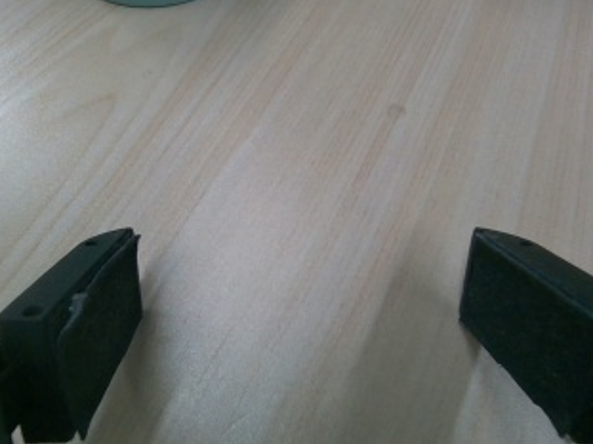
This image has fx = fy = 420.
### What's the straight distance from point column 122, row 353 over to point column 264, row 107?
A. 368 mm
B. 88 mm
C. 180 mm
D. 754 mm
B

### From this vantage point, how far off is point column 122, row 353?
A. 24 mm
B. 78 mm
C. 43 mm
B

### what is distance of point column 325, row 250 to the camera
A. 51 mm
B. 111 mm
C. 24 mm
B

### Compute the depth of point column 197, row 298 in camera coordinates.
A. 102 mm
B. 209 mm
A

